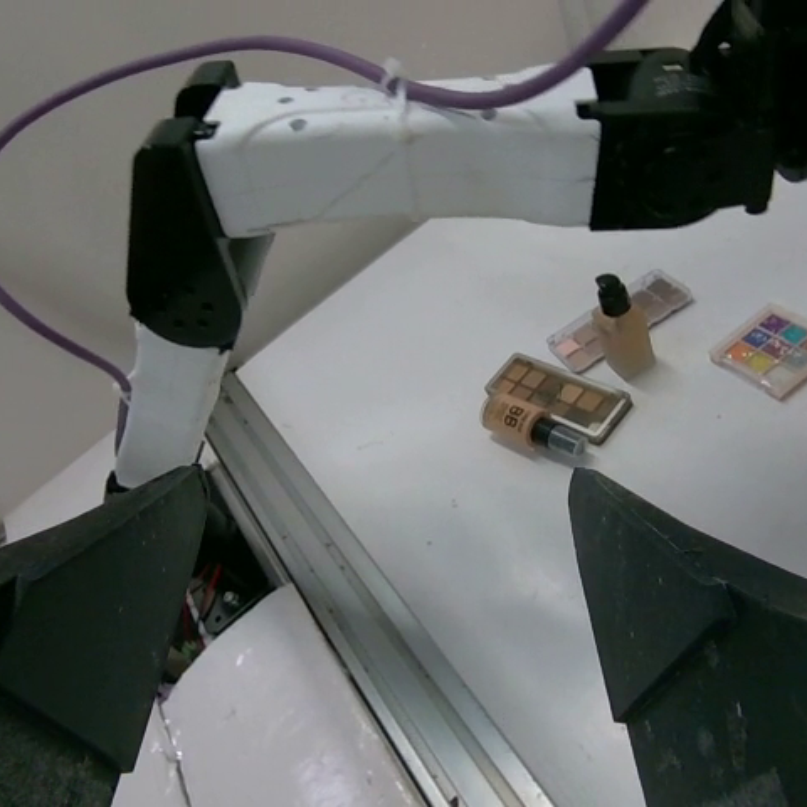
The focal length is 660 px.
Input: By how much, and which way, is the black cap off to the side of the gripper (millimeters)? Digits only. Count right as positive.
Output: +165
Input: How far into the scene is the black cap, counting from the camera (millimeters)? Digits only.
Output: 522
